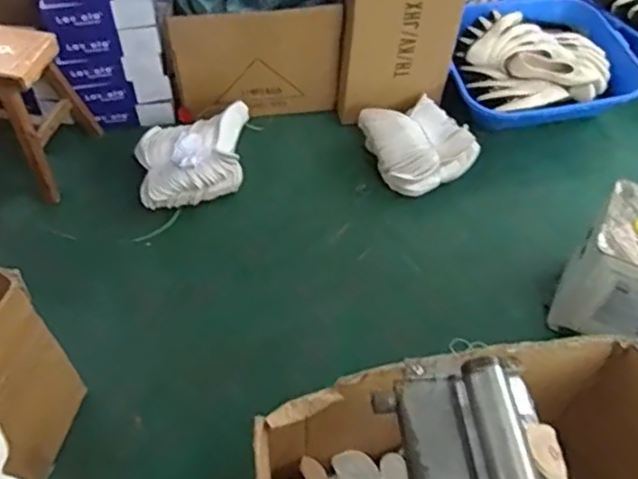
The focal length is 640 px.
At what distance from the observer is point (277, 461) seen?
1.206 metres

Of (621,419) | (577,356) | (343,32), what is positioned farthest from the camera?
(343,32)

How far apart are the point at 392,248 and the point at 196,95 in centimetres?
78.4

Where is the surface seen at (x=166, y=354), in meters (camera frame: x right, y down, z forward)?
(-0.409, 0.307, 1.703)

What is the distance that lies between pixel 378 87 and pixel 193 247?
29.57 inches

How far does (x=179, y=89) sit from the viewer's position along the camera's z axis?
1956mm

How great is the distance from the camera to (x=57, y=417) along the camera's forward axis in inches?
53.89

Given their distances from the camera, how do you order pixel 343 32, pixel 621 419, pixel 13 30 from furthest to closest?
pixel 343 32, pixel 13 30, pixel 621 419

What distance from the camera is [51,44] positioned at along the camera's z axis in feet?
5.413

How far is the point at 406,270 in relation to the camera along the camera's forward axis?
1760mm

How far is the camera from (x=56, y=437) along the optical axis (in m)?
1.392

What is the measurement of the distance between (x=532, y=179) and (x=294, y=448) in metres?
1.153

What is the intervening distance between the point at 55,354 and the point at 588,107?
1650 millimetres

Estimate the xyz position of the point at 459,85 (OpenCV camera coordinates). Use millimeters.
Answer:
(435, -479, 1974)

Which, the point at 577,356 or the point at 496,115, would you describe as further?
the point at 496,115

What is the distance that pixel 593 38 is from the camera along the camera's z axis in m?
2.216

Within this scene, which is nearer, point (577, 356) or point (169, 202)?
point (577, 356)

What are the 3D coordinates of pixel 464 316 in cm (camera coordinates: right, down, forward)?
(37.1, 19.5, 168.4)

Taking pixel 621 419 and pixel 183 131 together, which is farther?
pixel 183 131

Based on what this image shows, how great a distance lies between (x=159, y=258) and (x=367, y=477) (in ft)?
2.789

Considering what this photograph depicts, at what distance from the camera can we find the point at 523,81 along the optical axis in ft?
6.451

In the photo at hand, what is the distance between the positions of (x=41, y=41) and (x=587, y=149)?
1.685 metres

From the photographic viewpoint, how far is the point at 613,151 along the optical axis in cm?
210.1
